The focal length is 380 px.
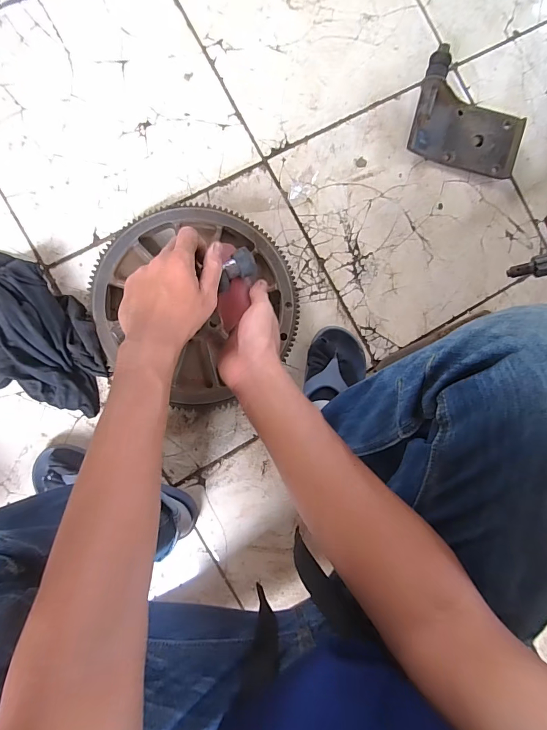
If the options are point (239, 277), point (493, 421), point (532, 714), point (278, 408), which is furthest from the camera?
point (239, 277)

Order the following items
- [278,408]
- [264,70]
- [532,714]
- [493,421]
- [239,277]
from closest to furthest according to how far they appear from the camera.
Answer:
[532,714] → [493,421] → [278,408] → [239,277] → [264,70]

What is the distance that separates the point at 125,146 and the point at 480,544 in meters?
0.719

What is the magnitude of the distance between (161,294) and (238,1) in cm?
62.5

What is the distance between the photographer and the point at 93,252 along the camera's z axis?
622mm

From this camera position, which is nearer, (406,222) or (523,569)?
(523,569)

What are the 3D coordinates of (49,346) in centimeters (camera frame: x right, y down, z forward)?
(-32.7, -2.7, 56.1)

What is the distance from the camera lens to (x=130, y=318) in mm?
362

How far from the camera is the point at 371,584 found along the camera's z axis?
0.278 metres

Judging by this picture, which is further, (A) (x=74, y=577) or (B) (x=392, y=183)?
(B) (x=392, y=183)

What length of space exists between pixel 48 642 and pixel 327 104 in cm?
78.3

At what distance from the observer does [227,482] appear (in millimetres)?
644

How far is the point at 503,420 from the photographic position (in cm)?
24.7

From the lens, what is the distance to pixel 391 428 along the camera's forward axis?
0.356m

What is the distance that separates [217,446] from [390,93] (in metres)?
0.686

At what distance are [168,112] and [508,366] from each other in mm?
660

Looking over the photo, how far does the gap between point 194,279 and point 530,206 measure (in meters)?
0.690

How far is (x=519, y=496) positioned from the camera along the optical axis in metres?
0.251

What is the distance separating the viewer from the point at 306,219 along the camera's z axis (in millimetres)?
665

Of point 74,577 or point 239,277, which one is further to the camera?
point 239,277

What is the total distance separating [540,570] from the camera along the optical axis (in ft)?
0.839

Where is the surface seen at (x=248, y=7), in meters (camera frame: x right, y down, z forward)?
(-0.043, -0.603, 0.649)

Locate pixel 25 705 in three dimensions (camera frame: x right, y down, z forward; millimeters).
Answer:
(-118, 162, 183)
